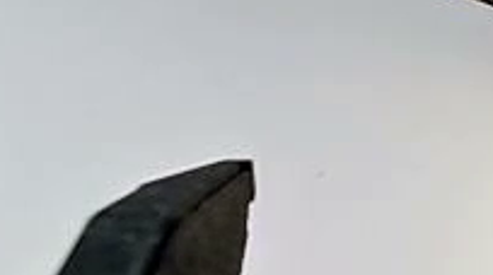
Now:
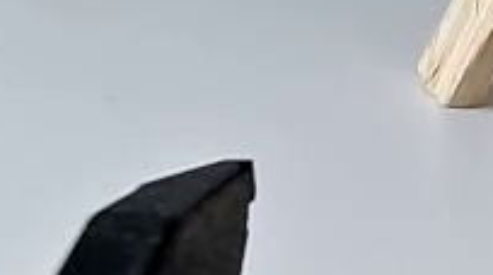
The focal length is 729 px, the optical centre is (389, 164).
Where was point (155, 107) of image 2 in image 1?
[363, 195]
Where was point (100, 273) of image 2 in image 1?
on the gripper
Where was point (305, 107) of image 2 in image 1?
out of view
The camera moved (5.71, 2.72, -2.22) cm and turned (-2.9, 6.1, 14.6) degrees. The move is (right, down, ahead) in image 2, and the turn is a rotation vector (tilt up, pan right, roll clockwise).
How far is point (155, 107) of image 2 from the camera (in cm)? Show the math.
Match in image 1: (363, 195)
Lens distortion: small
Without the rotation = (363, 195) rotated by (2.9, -6.1, -14.6) degrees = (290, 174)
Disparity in x = 290 - 155 = 135 px
Pixels from centre = 290 - 389 = -99 px
Depth = (focal length * move right - pixels from centre * move ahead) / disparity = (729 * 5.71 - (-99) * (-2.22)) / 135 = (4162.59 - 219.78) / 135 = 3942.81 / 135 = 29.2 cm
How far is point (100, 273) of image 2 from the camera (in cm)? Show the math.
Match in image 1: it moves with the camera, so can't triangulate
Depth by eye ≈ 6.5 cm
